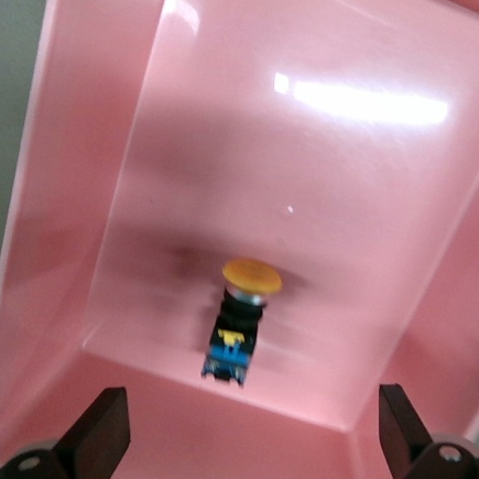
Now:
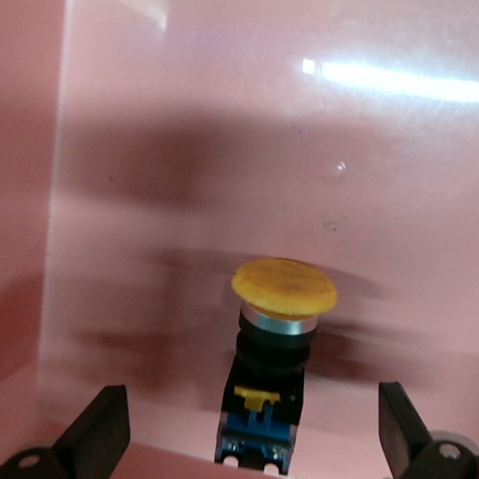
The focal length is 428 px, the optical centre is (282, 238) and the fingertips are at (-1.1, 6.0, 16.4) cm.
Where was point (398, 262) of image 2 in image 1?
[317, 267]
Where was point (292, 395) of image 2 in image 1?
[251, 338]
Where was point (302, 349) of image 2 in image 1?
[258, 313]
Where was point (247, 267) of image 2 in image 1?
[232, 262]
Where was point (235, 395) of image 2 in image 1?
[218, 335]
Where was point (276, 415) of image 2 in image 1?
[241, 348]
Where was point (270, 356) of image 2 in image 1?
[239, 315]
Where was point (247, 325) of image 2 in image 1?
[228, 296]
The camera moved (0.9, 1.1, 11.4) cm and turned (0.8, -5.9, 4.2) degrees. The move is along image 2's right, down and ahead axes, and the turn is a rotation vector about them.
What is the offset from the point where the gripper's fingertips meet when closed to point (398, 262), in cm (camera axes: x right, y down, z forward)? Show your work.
Match in image 1: (317, 267)
Lens distortion: small
Corrected for the turn = (317, 267) rotated by (-0.8, 5.9, -4.2) degrees = (364, 269)
Disparity in x = 364 - 398 = -34 px
Pixels from centre = 364 - 282 = 82 px
Depth = (focal length * move right - pixels from centre * move ahead) / disparity = (428 * 0.9 - 82 * 11.4) / (-34) = (385.2 - 934.8) / (-34) = -549.6 / (-34) = 16.2 cm
Right of the camera = (x - centre x) * depth / focal length = (398 - 282) * 16.2 / 428 = 4.4 cm
Down from the camera = (y - centre y) * depth / focal length = (262 - 238) * 16.2 / 428 = 0.9 cm
Offset = (right, down, depth) - fingertips = (4.4, 0.9, 16.2) - (-1.1, 6.0, 16.4) = (5.5, -5.1, -0.2) cm
Is that point where the fingertips would close? no
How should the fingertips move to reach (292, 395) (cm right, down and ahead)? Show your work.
Match in image 1: (251, 338)
Lens distortion: small
Corrected for the turn = (251, 338) rotated by (-0.8, 5.9, -4.2) degrees = (303, 345)
Disparity in y = 345 - 395 = -50 px
Pixels from centre = 345 - 238 = 107 px
Depth = (focal length * move down - pixels from centre * move ahead) / disparity = (428 * 1.1 - 107 * 11.4) / (-50) = (470.8 - 1219.8) / (-50) = -749 / (-50) = 15.0 cm
Right of the camera = (x - centre x) * depth / focal length = (292 - 282) * 15.0 / 428 = 0.4 cm
Down from the camera = (y - centre y) * depth / focal length = (395 - 238) * 15.0 / 428 = 5.5 cm
Offset = (right, down, depth) - fingertips = (0.4, 5.5, 15.0) - (-1.1, 6.0, 16.4) = (1.5, -0.5, -1.4) cm
Is that point where the fingertips would close? yes
